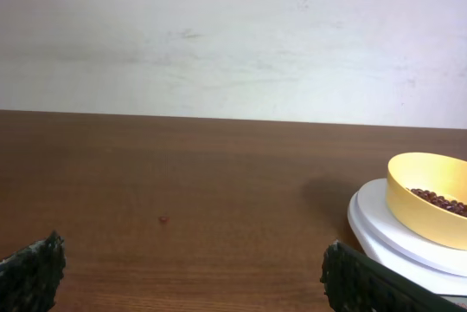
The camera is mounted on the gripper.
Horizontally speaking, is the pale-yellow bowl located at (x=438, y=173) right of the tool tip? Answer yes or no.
yes
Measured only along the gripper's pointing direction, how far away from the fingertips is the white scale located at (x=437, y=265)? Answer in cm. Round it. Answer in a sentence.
The forward offset of the white scale located at (x=437, y=265) from the gripper's fingertips along the approach axis is 12 cm.
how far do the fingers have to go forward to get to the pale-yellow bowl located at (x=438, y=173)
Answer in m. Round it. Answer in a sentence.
Looking down the gripper's axis, the fingertips are behind the pale-yellow bowl located at (x=438, y=173) by 0.22 m.
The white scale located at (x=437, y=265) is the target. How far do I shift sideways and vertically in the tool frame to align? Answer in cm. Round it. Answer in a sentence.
To center the white scale located at (x=437, y=265) on the tool axis, the gripper moves 23 cm right and 14 cm down.
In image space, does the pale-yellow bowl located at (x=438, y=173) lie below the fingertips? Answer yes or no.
No.
